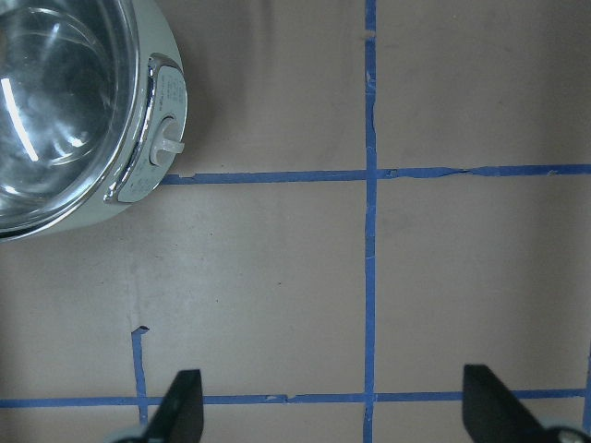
What's the range from the camera to the spot at pixel (548, 29)?
A. 7.1 inches
B. 15.5 inches
B

distance camera the spot at pixel (140, 248)
A. 17.0 inches
B. 26.6 inches
A

Now find how far the spot at pixel (548, 29) is from the spot at pixel (202, 65).
A. 42.4 inches
B. 23.3 inches
C. 7.0 inches
D. 12.8 inches
D

I'd like the distance from the camera to the spot at pixel (517, 81).
A. 15.8 inches
B. 30.9 inches
C. 60.4 inches
A

Give me the depth of the spot at pixel (322, 241).
A. 35.5 inches
B. 16.8 inches
B

